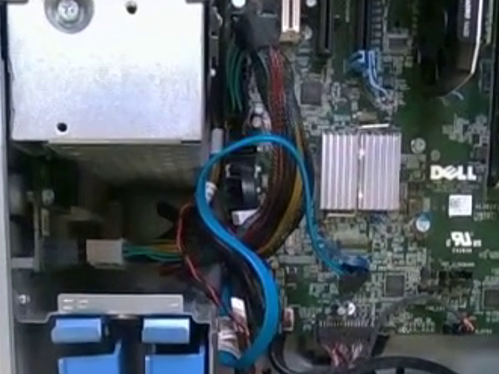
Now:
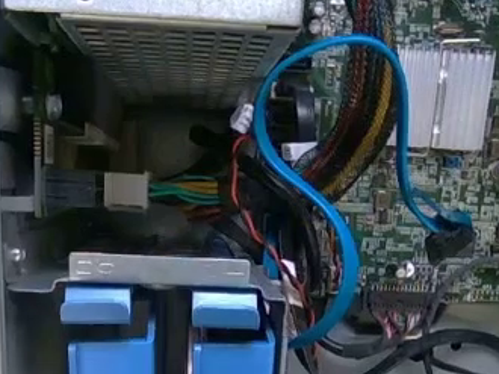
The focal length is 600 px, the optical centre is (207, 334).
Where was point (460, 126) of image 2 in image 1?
[378, 191]
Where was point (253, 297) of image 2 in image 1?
[186, 321]
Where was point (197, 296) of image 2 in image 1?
[147, 321]
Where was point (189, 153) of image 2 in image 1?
[165, 222]
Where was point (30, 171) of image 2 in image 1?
[32, 241]
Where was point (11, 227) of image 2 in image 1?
[19, 280]
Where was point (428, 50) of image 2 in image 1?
[348, 134]
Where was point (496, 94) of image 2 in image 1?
[409, 165]
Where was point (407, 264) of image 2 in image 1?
[348, 303]
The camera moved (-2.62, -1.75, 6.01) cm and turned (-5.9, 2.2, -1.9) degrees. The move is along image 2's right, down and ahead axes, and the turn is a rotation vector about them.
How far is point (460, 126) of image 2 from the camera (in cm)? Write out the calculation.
Match in image 1: (378, 191)
Lens distortion: small
Corrected for the turn = (378, 191) rotated by (5.9, -2.2, 1.9) degrees = (364, 131)
Parallax in x = 364 - 460 = -96 px
Pixels from centre = 364 - 207 = 157 px
Depth = (focal length * move right - pixels from centre * move ahead) / parallax = (600 * (-2.62) - 157 * 6.01) / (-96) = (-1572 - 943.57) / (-96) = -2515.57 / (-96) = 26.2 cm
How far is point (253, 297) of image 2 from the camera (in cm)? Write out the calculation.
Match in image 1: (186, 321)
Lens distortion: small
Corrected for the turn = (186, 321) rotated by (5.9, -2.2, 1.9) degrees = (164, 258)
Parallax in x = 164 - 253 = -89 px
Pixels from centre = 164 - 207 = -43 px
Depth = (focal length * move right - pixels from centre * move ahead) / parallax = (600 * (-2.62) - (-43) * 6.01) / (-89) = (-1572 - (-258.43)) / (-89) = -1313.57 / (-89) = 14.8 cm
